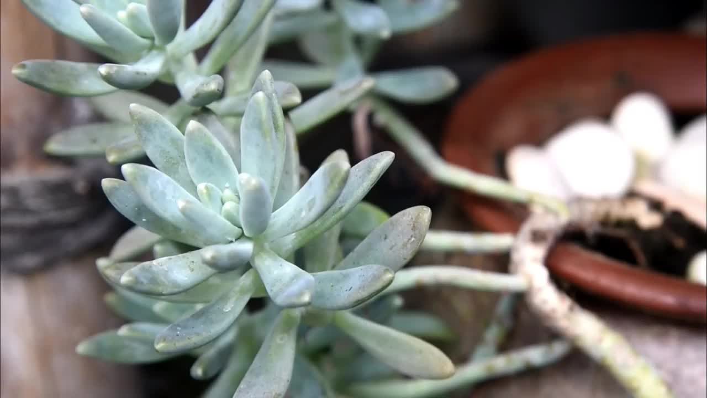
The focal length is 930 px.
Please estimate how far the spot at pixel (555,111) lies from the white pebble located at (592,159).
Around 60 millimetres
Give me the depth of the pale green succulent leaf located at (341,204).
Around 260 millimetres
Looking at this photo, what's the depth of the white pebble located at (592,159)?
Around 383 millimetres
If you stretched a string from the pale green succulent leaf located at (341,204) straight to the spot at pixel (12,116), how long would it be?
Around 144 millimetres
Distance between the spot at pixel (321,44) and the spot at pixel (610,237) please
Around 137 millimetres
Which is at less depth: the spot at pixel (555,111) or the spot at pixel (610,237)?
The spot at pixel (610,237)
